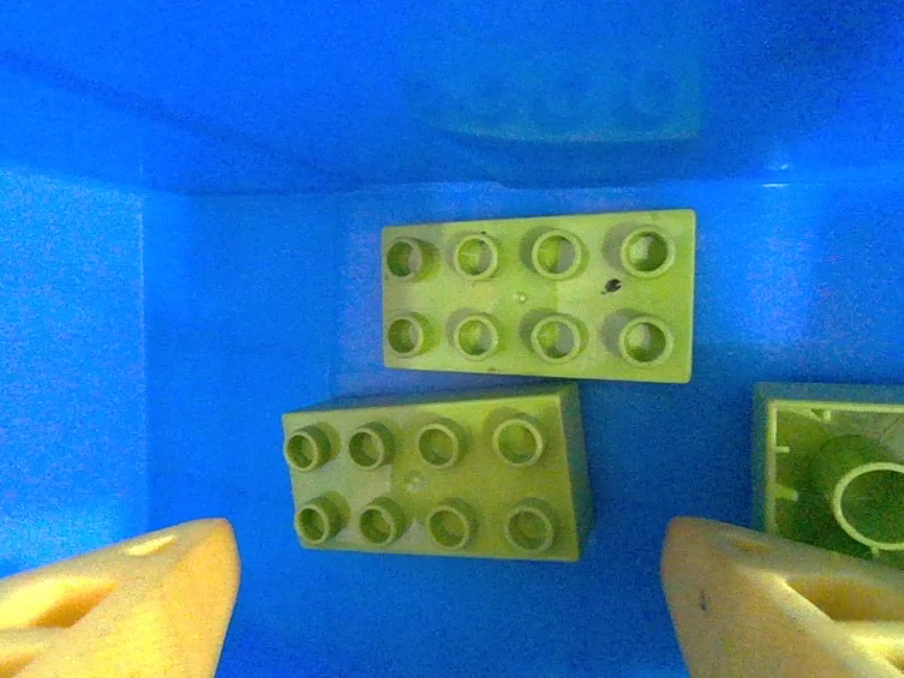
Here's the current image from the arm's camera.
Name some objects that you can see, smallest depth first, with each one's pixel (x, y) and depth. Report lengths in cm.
1. green toy brick: [828, 466], 8.3 cm
2. green toy brick: [599, 295], 10.6 cm
3. green toy brick: [503, 473], 10.7 cm
4. blue plastic bin: [195, 198], 15.4 cm

